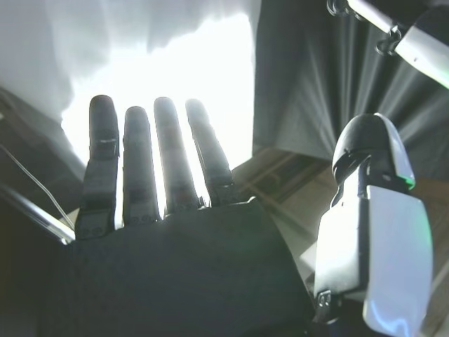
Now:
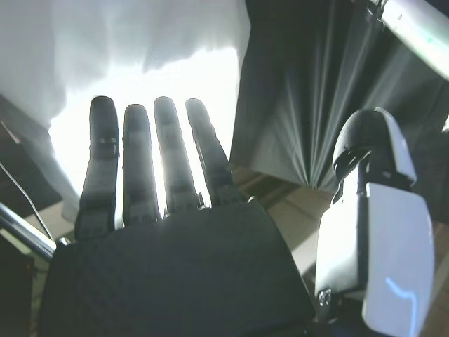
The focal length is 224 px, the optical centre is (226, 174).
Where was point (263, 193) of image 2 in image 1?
[293, 174]
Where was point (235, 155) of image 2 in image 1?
[258, 134]
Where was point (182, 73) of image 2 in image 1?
[190, 49]
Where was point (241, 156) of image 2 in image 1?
[265, 135]
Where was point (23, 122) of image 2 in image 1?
[37, 118]
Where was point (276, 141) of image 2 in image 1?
[301, 115]
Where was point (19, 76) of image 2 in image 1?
[24, 72]
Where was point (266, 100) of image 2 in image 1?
[288, 70]
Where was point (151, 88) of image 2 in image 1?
[159, 70]
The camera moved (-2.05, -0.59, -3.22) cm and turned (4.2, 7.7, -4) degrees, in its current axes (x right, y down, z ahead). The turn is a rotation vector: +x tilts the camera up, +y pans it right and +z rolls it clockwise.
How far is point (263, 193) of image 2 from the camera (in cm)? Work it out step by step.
Match in image 1: (293, 174)
Lens distortion: small
Corrected for the turn = (293, 174) rotated by (-4.2, -7.7, 4) degrees = (261, 194)
Disparity in x = 261 - 263 = -2 px, too small to triangulate
Depth ≈ 196.7 cm
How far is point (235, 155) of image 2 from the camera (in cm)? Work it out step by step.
Match in image 1: (258, 134)
Lens distortion: small
Corrected for the turn = (258, 134) rotated by (-4.2, -7.7, 4) degrees = (230, 152)
Disparity in x = 230 - 235 = -5 px, too small to triangulate
Depth ≈ 97.0 cm
